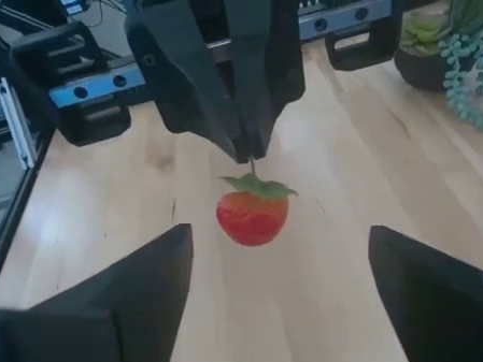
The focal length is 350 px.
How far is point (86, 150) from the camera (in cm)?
53.9
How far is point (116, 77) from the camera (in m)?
0.172
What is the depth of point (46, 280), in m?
0.386
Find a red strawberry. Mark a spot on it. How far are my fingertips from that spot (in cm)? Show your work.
Where the fingertips would meet: pixel (280, 252), depth ≈ 10.9 cm
Red strawberry: pixel (253, 207), depth ≈ 12.3 cm
Ahead = object depth − fingertip depth = 12.3 − 10.9 = 1.4 cm
Right of the fingertips ≈ -0.8 cm
Down from the fingertips ≈ -1.3 cm
Straight-line distance = √(ahead² + right² + down²) = √(1.4² + (-0.8)² + (-1.3)²) = 2.1 cm
